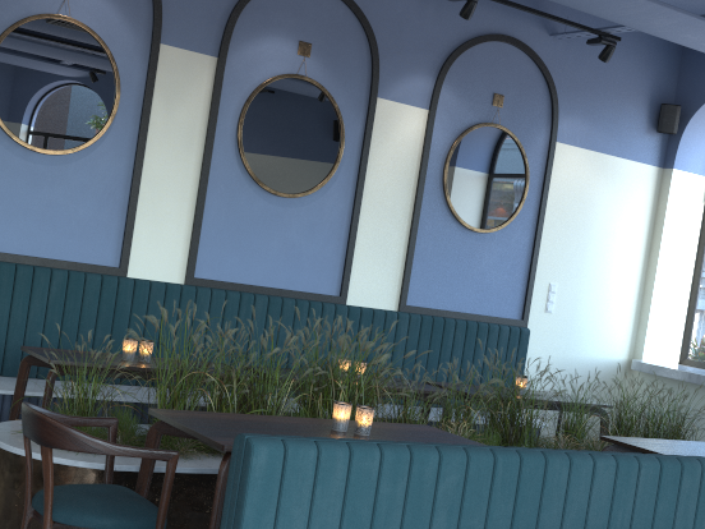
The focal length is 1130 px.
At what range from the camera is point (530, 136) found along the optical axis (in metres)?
9.13

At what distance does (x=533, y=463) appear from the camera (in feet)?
12.0

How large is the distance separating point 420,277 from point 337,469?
17.9 ft

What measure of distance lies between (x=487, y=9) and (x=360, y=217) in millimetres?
1941

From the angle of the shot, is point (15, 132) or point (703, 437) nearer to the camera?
point (15, 132)

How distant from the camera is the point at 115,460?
15.8ft

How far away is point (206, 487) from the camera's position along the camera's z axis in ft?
16.5

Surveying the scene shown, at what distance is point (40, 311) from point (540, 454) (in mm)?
4179

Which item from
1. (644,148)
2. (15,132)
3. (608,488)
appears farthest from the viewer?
(644,148)

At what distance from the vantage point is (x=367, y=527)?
130 inches

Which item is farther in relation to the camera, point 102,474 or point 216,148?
point 216,148

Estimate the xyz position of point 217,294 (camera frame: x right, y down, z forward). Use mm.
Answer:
(-912, 203, 7642)

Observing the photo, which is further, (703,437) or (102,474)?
(703,437)

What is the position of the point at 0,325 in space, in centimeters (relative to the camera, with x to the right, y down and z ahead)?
(-215, 37, 686)

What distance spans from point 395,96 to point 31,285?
9.95ft

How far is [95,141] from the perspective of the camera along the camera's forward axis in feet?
23.4

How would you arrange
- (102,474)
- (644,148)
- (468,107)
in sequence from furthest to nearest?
(644,148), (468,107), (102,474)

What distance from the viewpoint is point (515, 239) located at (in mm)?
9139

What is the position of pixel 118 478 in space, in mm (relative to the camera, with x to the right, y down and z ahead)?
(-1000, 912, 4785)

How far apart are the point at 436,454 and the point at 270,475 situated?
58 cm

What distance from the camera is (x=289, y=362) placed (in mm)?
7997

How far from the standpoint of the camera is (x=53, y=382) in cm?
569

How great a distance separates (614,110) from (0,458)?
6.38 metres
